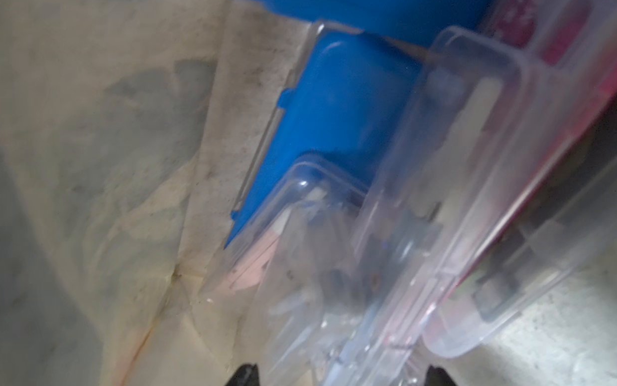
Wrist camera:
Q1. Estimate the distance from the camera to pixel (x=553, y=345). [centimeters]
A1. 10.8 cm

Q2. At what distance from the camera does pixel (x=568, y=270) appear? [centimeters]
A2. 9.3 cm

Q3. camera to pixel (x=590, y=372) distance pls
[centimeters]
A3. 10.1 cm

Q4. How far off is pixel (x=553, y=345) from pixel (x=568, y=270)? [centimeters]
A4. 3.2 cm

Q5. depth from camera for pixel (x=599, y=259)
[centimeters]
A5. 9.2 cm

Q6. Give me the depth of pixel (x=602, y=360). [centimeters]
A6. 9.7 cm

Q7. I need the actual distance from pixel (x=590, y=372) to pixel (x=599, y=259), not the on-screen one. [centimeters]
A7. 3.8 cm

Q8. Could you estimate how far pixel (x=545, y=318) is from the camera? [centimeters]
A8. 10.8 cm

